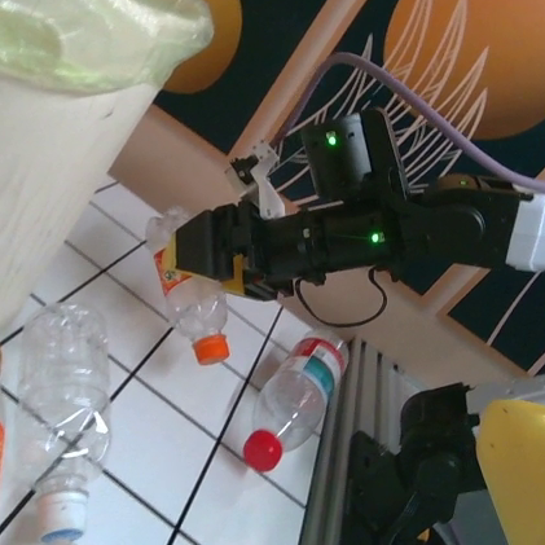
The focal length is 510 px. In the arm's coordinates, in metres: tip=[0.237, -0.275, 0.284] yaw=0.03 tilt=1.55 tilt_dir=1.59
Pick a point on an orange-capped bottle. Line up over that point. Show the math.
Orange-capped bottle: pixel (197, 299)
Spot straight below the gripper: below the image
Offset right in the image: about 0.075 m
Offset up in the image: about 0.313 m
Image right, in the arm's axes = (cos(yaw), sin(yaw)) = (cos(0.03), sin(0.03)) = (1.000, 0.030)
Image up, in the arm's axes = (-sin(yaw), cos(yaw)) = (-0.030, 1.000)
Move = offset right * image right + offset up * image up = 0.075 * (1.000, 0.030) + 0.313 * (-0.030, 1.000) = (0.066, 0.315) m
New position = tip + move = (0.237, -0.275) + (0.066, 0.315) = (0.303, 0.040) m
Length of the move = sqrt(0.066^2 + 0.315^2) = 0.322 m
Already lined up (within 0.02 m)? 0.322 >= 0.02, so no
